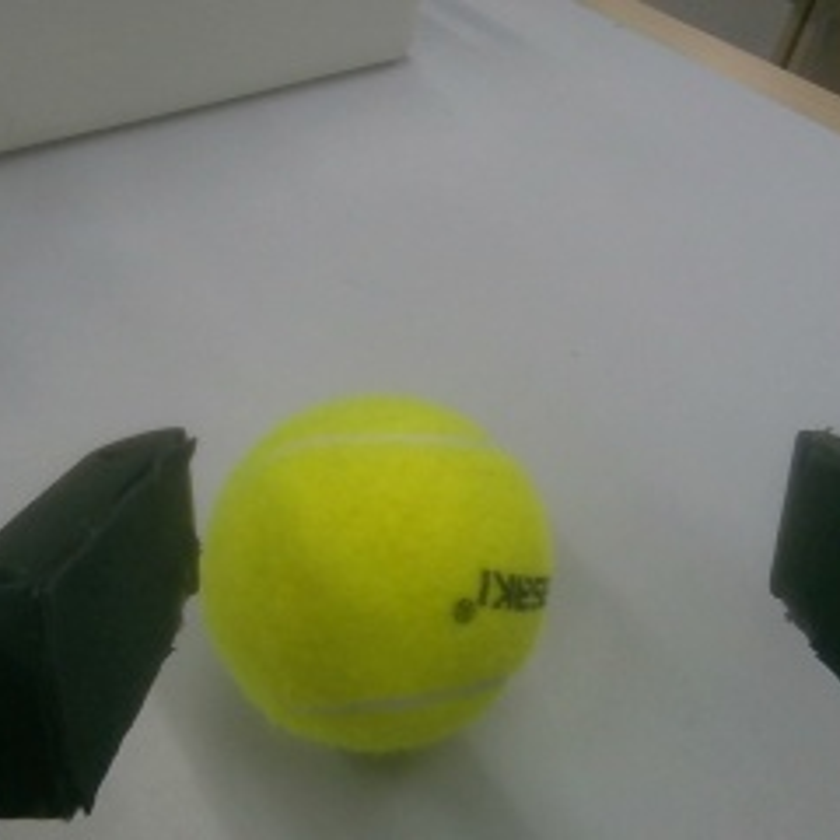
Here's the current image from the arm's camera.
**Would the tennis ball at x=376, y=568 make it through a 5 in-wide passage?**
yes

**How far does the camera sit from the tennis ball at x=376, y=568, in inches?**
approx. 4.6 in

